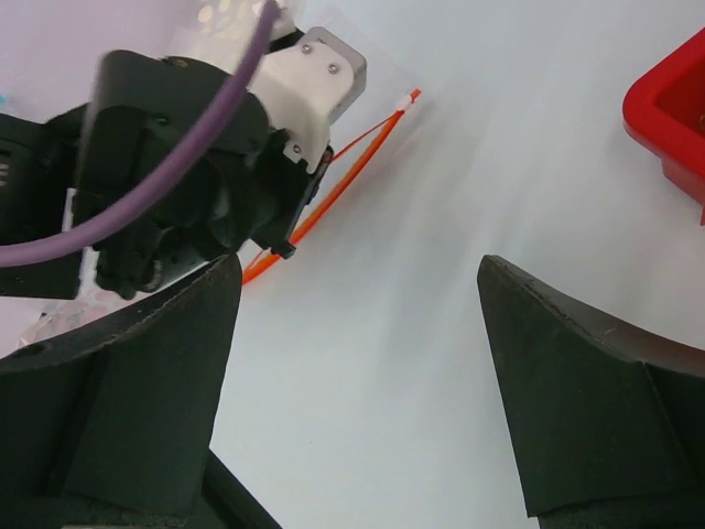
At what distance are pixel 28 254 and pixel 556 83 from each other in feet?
1.316

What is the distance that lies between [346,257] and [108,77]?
271 mm

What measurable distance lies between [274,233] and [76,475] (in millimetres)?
235

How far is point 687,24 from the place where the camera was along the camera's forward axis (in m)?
0.337

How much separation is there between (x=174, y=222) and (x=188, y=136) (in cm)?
4.6

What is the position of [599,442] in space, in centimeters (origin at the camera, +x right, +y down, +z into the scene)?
(4.3, 3.4, 7.8)

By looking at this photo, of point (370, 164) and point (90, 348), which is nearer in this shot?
point (90, 348)

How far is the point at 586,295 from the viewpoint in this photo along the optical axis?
294 mm

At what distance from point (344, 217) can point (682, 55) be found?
0.300m

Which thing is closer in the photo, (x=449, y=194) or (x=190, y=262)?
(x=190, y=262)

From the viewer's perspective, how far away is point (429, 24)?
0.515m

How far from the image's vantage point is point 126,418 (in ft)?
0.263

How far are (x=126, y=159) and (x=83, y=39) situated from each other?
0.605 meters

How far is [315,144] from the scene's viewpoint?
0.267 meters

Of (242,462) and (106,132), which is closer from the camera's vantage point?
(106,132)

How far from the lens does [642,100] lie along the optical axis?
0.759 ft

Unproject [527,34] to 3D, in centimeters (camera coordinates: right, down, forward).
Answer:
(16.2, -21.4, 42.4)

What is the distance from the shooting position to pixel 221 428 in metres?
0.415

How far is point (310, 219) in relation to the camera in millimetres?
473

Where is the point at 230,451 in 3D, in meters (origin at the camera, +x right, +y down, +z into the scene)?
(-0.119, 0.180, 0.396)

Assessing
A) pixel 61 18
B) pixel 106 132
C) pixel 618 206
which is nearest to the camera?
pixel 106 132

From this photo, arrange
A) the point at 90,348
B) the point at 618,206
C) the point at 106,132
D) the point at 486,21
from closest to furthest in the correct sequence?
1. the point at 90,348
2. the point at 106,132
3. the point at 618,206
4. the point at 486,21

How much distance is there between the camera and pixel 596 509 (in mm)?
80
